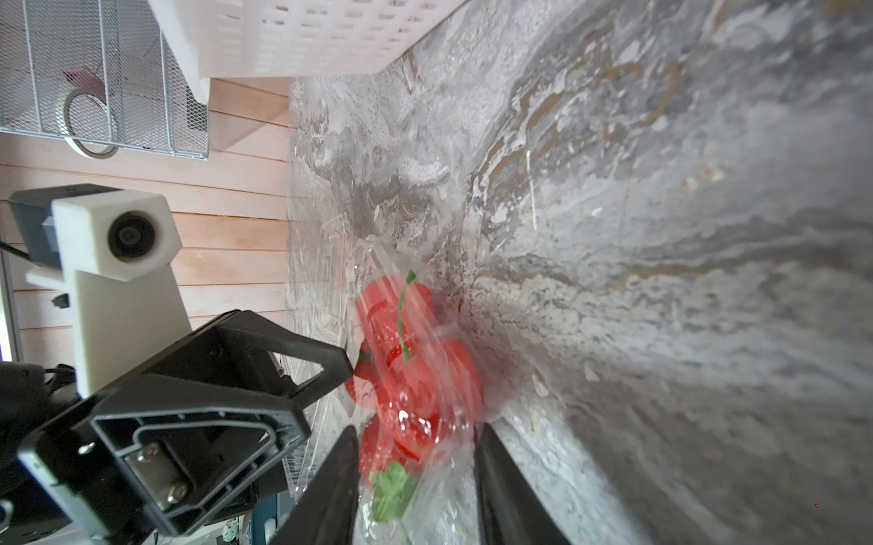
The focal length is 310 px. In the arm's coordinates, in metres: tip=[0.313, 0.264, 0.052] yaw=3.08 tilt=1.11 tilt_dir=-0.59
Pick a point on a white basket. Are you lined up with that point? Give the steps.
White basket: pixel (228, 38)
Where the gripper would land if lowered straight down: (513, 413)
Offset right in the image ≈ -0.057 m
Offset up in the image ≈ 0.134 m
Image right, in the arm's axes = (cos(yaw), sin(yaw)) = (cos(3.08), sin(3.08)) = (-0.998, 0.062)
Image up, in the arm's axes = (-sin(yaw), cos(yaw)) = (-0.062, -0.998)
Move = offset right × image right + offset up × image up = -0.057 × (-0.998, 0.062) + 0.134 × (-0.062, -0.998) = (0.049, -0.137) m
Target = tip + move = (0.313, 0.264) + (0.049, -0.137) = (0.362, 0.127) m
Distance to move = √(0.049² + (-0.137)²) = 0.145 m
Lined up (within 0.02 m)? 0.145 ≥ 0.02, so no
